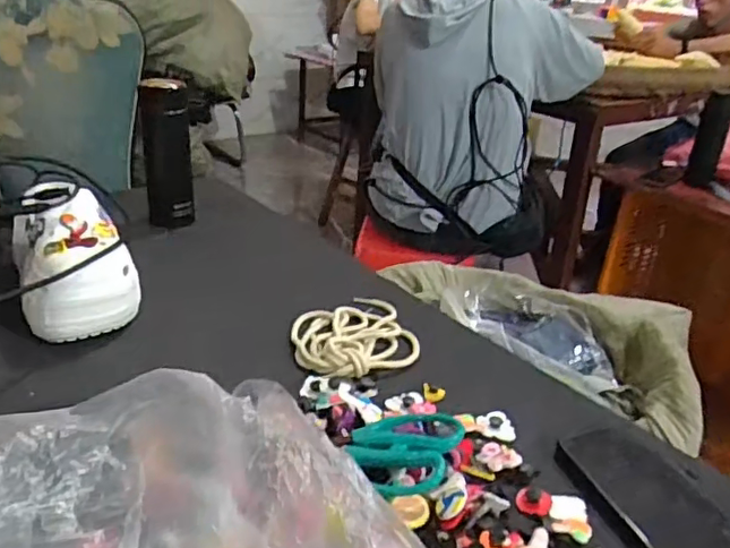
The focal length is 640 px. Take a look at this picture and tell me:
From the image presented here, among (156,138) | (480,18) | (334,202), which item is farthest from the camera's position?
(334,202)

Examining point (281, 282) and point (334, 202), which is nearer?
point (281, 282)

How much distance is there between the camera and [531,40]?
136.6cm

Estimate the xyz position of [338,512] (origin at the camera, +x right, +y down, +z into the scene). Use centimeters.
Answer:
(-1.4, 12.9, 34.8)

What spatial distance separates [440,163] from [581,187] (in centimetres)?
48.7

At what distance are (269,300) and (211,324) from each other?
4.55 inches

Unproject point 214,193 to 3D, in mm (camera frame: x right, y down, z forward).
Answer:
(-256, -137, 1087)

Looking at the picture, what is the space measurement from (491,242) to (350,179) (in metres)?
1.381

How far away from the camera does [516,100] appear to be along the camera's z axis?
1340mm

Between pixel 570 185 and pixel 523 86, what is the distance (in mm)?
415

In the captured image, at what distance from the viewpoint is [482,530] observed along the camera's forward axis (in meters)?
0.416

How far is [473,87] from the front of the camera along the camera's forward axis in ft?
4.467

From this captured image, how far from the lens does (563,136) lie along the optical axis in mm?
1655

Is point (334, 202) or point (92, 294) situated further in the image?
point (334, 202)

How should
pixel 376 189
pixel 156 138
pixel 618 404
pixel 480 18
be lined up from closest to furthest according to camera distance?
pixel 156 138 < pixel 618 404 < pixel 480 18 < pixel 376 189

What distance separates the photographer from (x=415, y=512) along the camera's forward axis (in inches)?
16.36

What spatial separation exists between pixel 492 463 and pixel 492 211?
1.012m

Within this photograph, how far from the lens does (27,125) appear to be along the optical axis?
1.417 metres

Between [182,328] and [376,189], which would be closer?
[182,328]

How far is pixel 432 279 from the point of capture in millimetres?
1150

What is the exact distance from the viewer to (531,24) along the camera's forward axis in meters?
1.362

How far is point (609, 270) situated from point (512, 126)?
0.667 m

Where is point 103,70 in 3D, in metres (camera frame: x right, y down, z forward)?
(-0.600, -0.466, 1.462)
